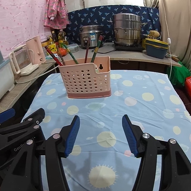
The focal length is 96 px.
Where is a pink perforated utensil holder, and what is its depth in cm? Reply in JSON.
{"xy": [87, 81], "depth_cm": 34.1}
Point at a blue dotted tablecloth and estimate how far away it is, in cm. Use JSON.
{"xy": [139, 106], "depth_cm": 32.7}
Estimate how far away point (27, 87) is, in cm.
41.8
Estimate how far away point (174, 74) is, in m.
0.723
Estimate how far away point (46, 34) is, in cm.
89.3
